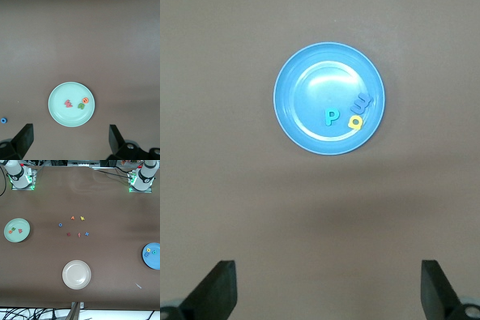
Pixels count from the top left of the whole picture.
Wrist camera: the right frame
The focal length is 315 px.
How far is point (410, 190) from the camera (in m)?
0.600
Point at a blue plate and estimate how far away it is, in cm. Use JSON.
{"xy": [311, 85], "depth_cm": 57.2}
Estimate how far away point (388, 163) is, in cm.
59.3
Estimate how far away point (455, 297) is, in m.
0.117
